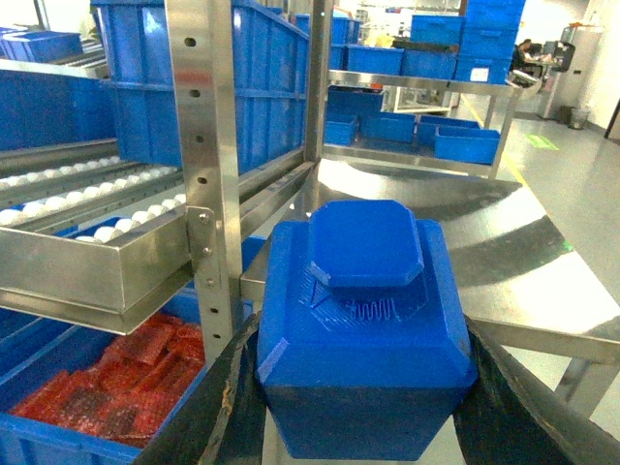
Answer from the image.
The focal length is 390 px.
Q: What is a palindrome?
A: A palindrome is a word or phrase that reads the same forwards and backwards.
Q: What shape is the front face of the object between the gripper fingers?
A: Roughly hexagonal
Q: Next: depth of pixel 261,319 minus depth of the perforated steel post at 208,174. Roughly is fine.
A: -15 in.
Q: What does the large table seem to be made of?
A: It seems to be made of shiny metal, like stainless steel.
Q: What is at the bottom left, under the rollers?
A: A blue bin holding red packages
